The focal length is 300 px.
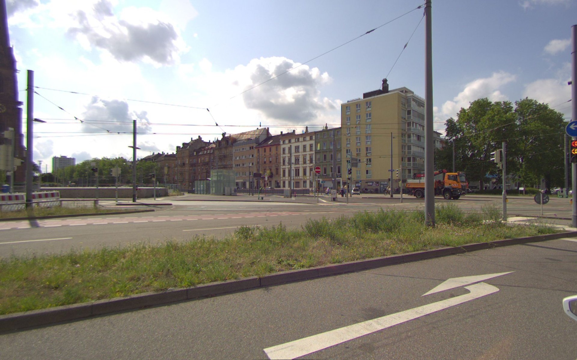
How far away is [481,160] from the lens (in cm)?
6200

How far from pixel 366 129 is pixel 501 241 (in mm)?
68807

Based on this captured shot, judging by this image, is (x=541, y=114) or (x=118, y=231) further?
(x=541, y=114)

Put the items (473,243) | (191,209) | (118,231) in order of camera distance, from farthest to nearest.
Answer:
(191,209), (118,231), (473,243)

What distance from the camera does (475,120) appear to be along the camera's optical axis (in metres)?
64.6

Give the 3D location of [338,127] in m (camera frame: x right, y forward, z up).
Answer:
(12.73, 79.34, 14.00)

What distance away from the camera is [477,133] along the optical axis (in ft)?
205

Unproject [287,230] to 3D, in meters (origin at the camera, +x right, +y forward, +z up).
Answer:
(-0.10, 8.33, -1.31)

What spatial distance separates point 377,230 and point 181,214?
9868mm

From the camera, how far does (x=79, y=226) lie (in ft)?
32.5

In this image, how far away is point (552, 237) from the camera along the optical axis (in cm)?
825

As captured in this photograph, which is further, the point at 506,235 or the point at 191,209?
the point at 191,209

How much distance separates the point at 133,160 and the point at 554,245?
93.5 ft

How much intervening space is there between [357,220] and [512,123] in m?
64.6

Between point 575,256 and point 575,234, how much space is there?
12.6 ft

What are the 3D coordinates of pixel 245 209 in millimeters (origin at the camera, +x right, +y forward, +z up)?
(-2651, 17539, -1572)

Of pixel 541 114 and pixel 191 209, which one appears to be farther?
pixel 541 114

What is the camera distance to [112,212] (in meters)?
14.6

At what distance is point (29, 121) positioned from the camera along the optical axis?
50.3 ft

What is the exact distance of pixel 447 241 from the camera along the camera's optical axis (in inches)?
265

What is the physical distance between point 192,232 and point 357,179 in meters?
59.9

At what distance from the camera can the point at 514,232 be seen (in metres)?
8.09

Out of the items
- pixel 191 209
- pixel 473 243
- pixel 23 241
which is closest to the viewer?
pixel 473 243
